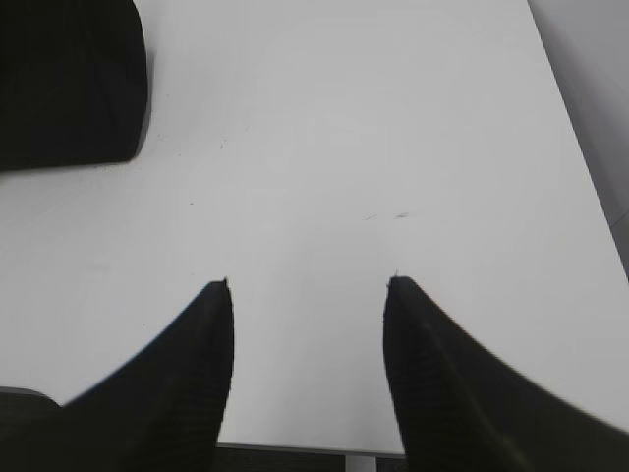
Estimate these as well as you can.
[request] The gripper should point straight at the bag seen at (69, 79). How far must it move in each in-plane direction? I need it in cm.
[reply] 16.4 centimetres to the left, 2.1 centimetres up.
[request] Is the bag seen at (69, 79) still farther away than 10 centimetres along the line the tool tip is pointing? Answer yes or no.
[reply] Yes.
